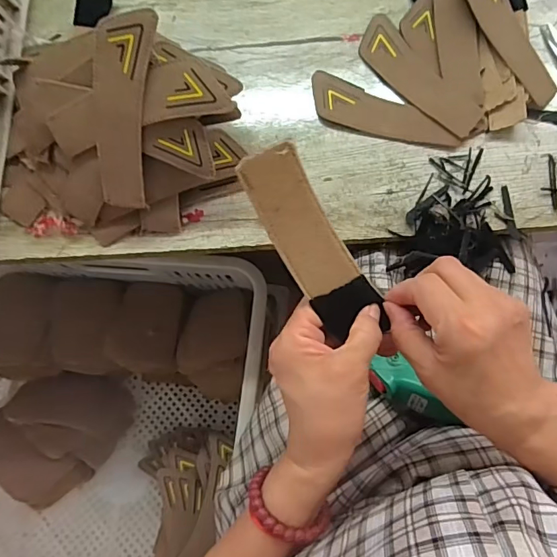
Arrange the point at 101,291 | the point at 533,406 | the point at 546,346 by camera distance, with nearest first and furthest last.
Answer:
the point at 533,406, the point at 546,346, the point at 101,291

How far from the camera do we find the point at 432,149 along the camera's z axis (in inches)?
17.25

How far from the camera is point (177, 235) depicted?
465 mm

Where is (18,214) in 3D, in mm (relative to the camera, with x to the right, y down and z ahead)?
(-238, -60, 499)

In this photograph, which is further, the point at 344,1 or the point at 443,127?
the point at 344,1

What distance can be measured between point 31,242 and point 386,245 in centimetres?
33.8

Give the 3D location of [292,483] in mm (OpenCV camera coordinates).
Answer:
(12, 127, 281)

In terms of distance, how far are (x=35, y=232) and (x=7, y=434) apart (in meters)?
0.380

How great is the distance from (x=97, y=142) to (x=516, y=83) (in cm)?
39.1

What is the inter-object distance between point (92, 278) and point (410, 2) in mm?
560

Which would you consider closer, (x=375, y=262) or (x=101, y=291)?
(x=375, y=262)

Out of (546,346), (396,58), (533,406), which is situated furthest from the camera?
(396,58)

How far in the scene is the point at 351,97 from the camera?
0.462 metres

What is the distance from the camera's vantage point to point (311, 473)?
0.277m

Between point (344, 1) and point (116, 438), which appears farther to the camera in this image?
point (116, 438)

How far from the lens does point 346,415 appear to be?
0.271 metres

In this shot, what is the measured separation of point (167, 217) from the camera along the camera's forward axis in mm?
460

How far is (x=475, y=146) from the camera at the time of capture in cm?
43.2

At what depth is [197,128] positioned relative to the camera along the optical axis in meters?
0.413

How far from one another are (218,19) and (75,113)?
192 millimetres

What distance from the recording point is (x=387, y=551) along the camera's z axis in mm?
204

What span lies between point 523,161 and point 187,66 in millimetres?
318

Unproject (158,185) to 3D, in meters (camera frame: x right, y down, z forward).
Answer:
(-0.100, -0.082, 0.439)
